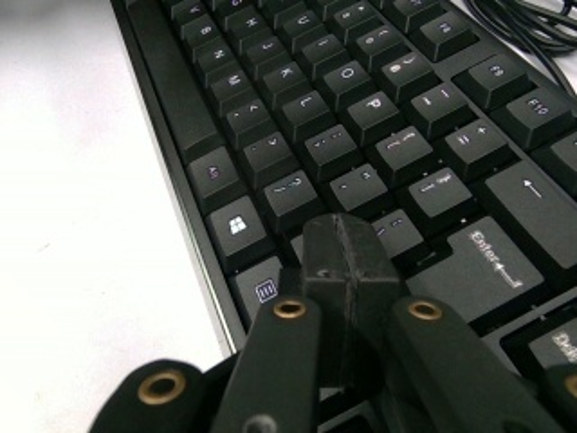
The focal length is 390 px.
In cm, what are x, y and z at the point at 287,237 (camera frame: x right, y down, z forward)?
(0.0, 0.6, 12.0)

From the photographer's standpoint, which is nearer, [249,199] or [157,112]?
[249,199]

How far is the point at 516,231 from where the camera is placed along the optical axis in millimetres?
104

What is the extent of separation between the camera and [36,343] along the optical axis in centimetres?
13.9

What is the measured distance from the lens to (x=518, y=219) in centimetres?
10.4

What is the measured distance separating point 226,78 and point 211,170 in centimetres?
4.4

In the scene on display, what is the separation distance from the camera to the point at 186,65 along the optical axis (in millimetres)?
168

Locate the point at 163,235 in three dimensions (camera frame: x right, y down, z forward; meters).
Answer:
(-0.048, 0.007, 0.150)

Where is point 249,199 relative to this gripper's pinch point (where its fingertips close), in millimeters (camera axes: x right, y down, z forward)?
(-23, -12, 15)

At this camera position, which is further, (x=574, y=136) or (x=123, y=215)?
(x=123, y=215)

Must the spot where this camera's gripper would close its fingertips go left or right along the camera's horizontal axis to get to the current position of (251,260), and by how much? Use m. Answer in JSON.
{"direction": "left", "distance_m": 0.022}

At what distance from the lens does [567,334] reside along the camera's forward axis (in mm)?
89

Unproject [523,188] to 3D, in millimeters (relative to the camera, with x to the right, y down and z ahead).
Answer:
(65, -8, 107)

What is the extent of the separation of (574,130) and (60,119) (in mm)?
216

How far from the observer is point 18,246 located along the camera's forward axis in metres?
0.163

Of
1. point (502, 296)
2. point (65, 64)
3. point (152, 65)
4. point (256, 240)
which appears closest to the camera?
point (502, 296)

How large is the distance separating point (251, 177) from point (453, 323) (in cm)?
8.8

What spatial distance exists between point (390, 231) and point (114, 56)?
18.3 centimetres

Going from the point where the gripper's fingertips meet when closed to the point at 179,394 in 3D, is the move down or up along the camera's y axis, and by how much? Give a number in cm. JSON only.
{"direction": "down", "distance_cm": 1.8}

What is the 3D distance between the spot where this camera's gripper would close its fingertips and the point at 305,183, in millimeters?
22

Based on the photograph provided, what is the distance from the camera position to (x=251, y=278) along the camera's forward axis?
0.377ft

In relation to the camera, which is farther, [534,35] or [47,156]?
[47,156]

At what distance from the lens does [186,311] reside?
13.3 centimetres

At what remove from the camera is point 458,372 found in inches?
2.00

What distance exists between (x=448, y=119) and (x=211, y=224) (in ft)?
0.273

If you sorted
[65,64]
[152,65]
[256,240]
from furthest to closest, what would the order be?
[65,64]
[152,65]
[256,240]

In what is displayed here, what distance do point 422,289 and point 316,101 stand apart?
2.97 inches
